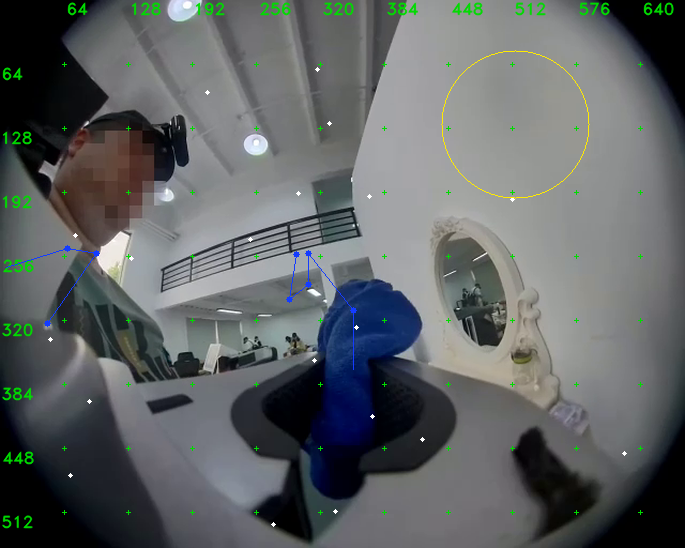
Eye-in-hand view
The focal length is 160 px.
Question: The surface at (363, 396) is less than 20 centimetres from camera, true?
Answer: yep

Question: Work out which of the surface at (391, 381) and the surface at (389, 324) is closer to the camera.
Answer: the surface at (391, 381)

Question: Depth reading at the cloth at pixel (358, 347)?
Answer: approx. 9.0 centimetres

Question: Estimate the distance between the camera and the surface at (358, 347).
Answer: approx. 9.0 centimetres

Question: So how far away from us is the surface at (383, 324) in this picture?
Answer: approx. 9.8 centimetres

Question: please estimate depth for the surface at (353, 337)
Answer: approx. 9.5 centimetres

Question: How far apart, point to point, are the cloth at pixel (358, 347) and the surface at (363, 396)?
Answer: approx. 3.1 centimetres

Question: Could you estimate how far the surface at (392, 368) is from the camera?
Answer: approx. 7.8 centimetres

